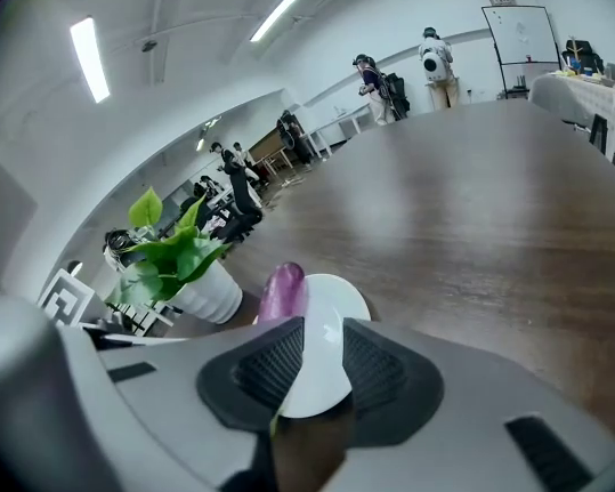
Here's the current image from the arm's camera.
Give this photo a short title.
Gripper Above an Eggplant and Plate
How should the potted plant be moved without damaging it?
Hold it by the pot rather than the leaves, and keep it upright.
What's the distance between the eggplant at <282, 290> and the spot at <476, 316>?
Roughly 0.177m
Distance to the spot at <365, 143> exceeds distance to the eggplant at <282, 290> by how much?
Roughly 0.410m
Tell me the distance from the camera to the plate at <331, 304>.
Roughly 0.189m
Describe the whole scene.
A gripper with dark ridged pads is over a brown tabletop, close to a white plate with a purple eggplant and a leafy plant in a white pot. Behind the table is a large white room with bright ceiling lights. Several people are standing in the background, along with other furniture and a whiteboard.
